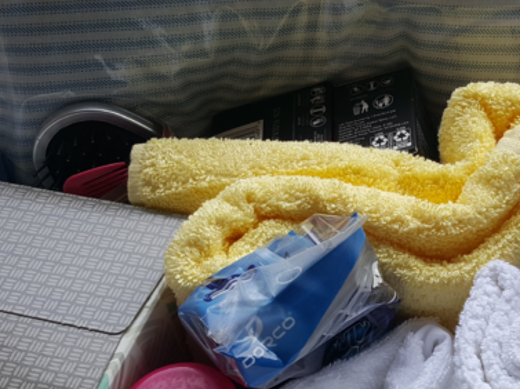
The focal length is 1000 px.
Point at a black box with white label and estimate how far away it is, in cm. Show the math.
Location: (337, 115)
Endpoints: (215, 120), (421, 112)
Size in the image = √((421 − 215)² + (120 − 112)²) = 206 px
Real size ≈ 12.9 cm
Depth = focal length × real size ÷ size in the image = 1000 × 12.9 ÷ 206 = 62.6 cm
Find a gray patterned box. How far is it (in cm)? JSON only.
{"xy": [11, 322], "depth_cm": 50.5}
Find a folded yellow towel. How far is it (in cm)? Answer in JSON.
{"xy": [375, 185], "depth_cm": 56.0}
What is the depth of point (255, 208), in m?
0.538
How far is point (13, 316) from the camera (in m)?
0.508
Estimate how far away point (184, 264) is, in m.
0.509
